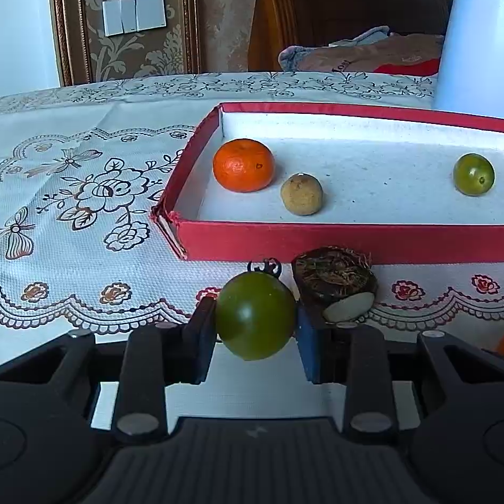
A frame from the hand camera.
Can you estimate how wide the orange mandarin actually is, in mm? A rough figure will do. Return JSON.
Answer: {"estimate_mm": 45}
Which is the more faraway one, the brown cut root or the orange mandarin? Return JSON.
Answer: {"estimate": "orange mandarin"}
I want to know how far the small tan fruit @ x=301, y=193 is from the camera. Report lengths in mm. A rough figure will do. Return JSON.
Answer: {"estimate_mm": 255}
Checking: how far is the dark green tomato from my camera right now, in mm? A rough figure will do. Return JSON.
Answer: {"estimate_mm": 136}
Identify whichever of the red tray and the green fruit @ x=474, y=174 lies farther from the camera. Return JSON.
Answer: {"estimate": "green fruit"}
